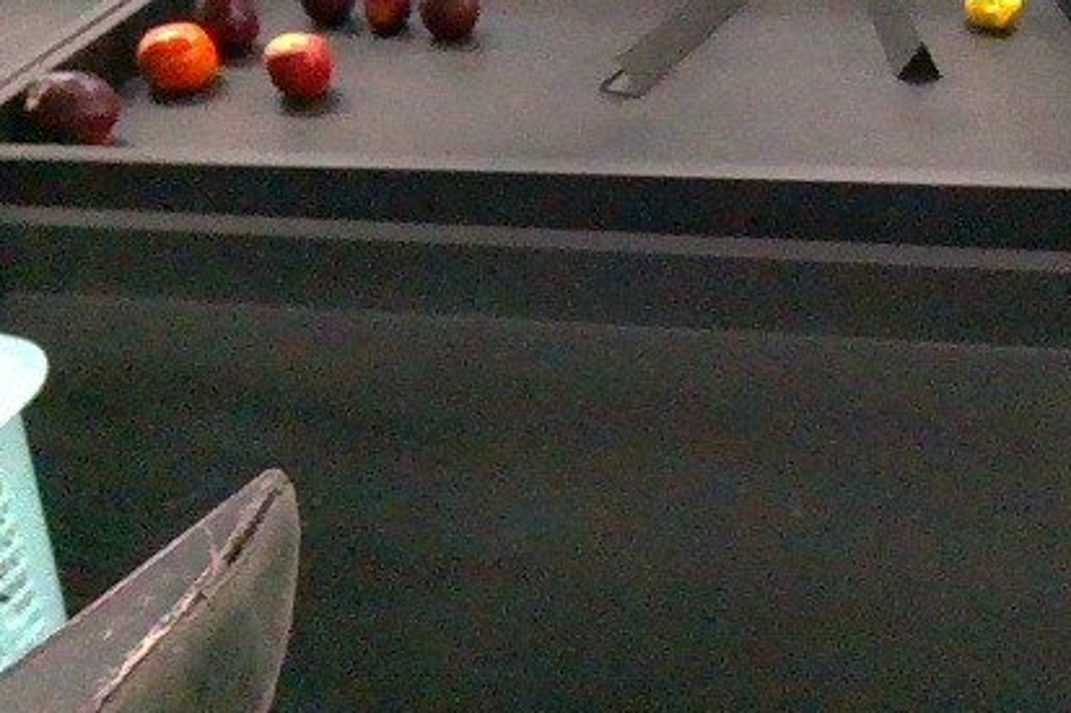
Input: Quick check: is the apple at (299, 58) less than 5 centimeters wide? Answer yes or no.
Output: no
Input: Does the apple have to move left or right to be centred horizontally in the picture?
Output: right
